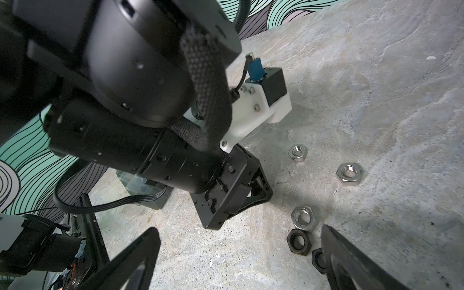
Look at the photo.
End effector frame, image vertical: up or down toward the black nut @ (299,242)?
down
To get my fingers lined up with the silver nut @ (303,218), which way and how far do I move sideways (inches)? Roughly is fine.
right: 3
how far forward along the gripper's pointing direction is the black nut @ (299,242) relative to the finger tips
Measure in inches. Roughly is fine. Digits only.
2
Would moving the gripper 2 inches in its pointing direction leave it still before the silver nut @ (303,218)? (Y/N)
Y
For the next grasp on the black nut @ (299,242), shift left or shift right?
right
